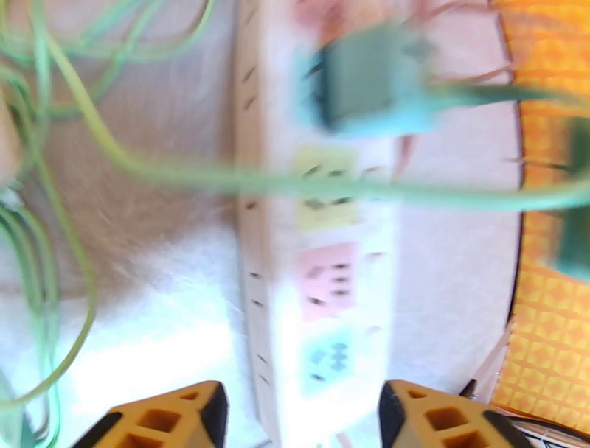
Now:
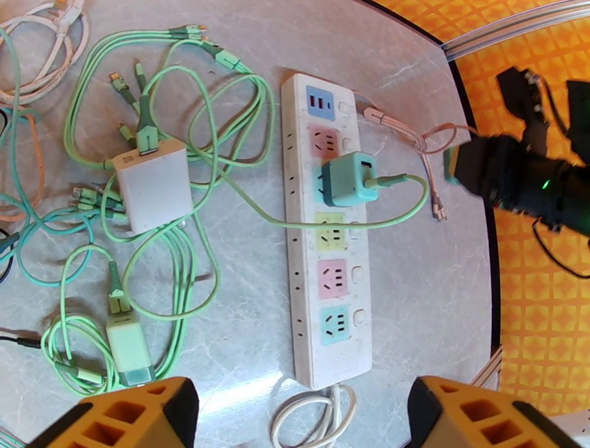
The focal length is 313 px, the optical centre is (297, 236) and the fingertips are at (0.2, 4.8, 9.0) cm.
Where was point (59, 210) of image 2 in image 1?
out of view
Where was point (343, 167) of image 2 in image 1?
[365, 53]
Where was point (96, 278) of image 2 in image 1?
out of view
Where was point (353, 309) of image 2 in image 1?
[363, 329]
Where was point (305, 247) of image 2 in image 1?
[273, 225]
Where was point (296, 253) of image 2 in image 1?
[255, 234]
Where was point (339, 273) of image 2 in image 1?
[341, 272]
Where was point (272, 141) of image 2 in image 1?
[214, 6]
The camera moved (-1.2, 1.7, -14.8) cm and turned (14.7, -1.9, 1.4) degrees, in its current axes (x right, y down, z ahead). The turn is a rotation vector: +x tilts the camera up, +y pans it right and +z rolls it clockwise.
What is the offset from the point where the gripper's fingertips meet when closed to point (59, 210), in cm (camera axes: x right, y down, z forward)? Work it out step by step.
In image 1: out of view, so can't triangulate
Depth by eye ≈ 17.4 cm
Right of the camera ≈ -17.5 cm
Down from the camera ≈ -1.9 cm
Offset = (right, down, depth) - fingertips = (-17.5, -1.9, 17.4) - (0.2, 4.8, 9.0) = (-17.7, -6.7, 8.4) cm
Between the fingers? no
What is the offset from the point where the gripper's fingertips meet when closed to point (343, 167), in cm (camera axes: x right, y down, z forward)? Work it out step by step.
In image 1: (365, 53)
Lens distortion: too large to triangulate
Depth by eye ≈ 25.2 cm
Right of the camera ≈ 3.8 cm
Down from the camera ≈ -5.7 cm
Offset = (right, down, depth) - fingertips = (3.8, -5.7, 25.2) - (0.2, 4.8, 9.0) = (3.6, -10.5, 16.2) cm
Between the fingers? no
